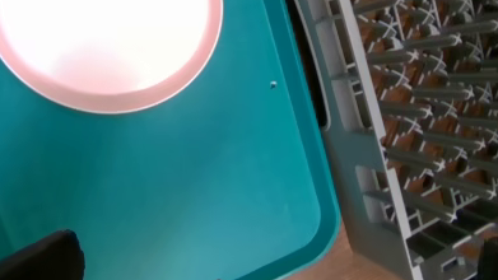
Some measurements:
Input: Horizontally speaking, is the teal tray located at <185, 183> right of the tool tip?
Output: No
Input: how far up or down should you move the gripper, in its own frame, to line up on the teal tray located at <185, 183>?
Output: It's 16.3 cm down in the gripper's frame.
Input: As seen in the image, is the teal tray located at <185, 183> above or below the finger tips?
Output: In the image, the teal tray located at <185, 183> is above the finger tips.
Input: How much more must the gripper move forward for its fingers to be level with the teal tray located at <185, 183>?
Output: Around 24.5 cm forward.
